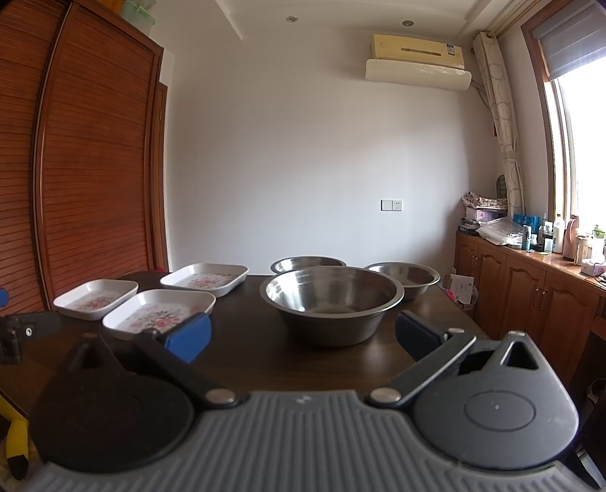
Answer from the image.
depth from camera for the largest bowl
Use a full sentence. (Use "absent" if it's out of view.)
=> In this image, the depth of the largest bowl is roughly 15.2 inches.
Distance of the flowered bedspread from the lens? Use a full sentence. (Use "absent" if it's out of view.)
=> absent
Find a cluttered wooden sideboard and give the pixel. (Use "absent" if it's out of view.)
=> [530, 287]
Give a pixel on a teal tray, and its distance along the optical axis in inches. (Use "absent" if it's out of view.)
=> absent
